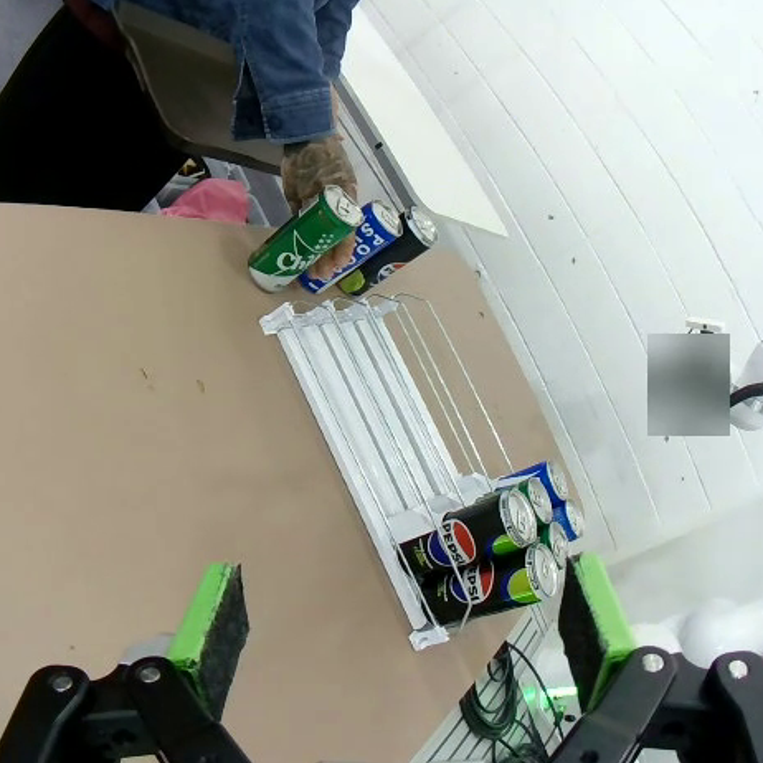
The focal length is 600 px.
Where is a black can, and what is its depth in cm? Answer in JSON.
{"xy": [417, 240], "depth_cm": 68.9}
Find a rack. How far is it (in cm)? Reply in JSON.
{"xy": [379, 370], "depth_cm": 72.9}
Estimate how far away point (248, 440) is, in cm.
53.0
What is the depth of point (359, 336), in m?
0.730
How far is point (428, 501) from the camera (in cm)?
68.5
